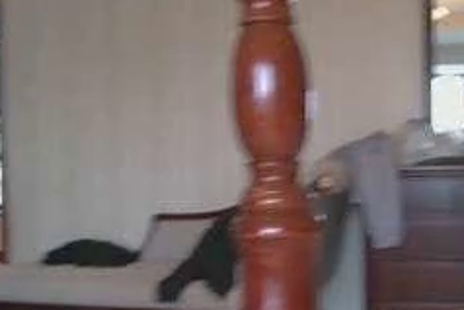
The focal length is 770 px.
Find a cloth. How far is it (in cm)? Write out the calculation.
Location: (369, 158)
Edges: (360, 140), (402, 241)
Apparent size = sqrt((402 - 360)^2 + (241 - 140)^2) = 109 px
Real size ≈ 46.9 cm
Depth = focal length * real size / apparent size = 770 * 46.9 / 109 = 331.3 cm
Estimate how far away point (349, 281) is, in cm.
378.5
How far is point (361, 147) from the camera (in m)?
3.33
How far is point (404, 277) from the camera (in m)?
3.29
